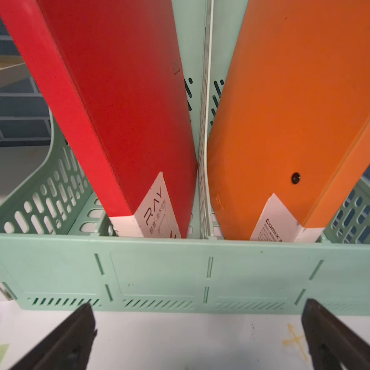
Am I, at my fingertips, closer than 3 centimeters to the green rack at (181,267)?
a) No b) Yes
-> a
